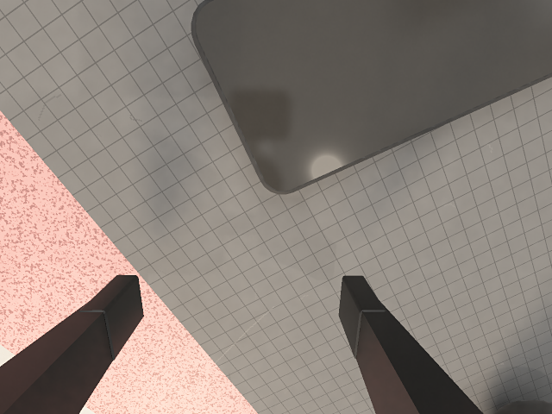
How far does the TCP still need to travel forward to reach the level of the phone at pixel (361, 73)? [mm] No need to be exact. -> 11 mm.
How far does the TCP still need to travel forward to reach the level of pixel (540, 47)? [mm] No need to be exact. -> 12 mm.
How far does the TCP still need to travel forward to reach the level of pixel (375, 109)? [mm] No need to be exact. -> 11 mm.
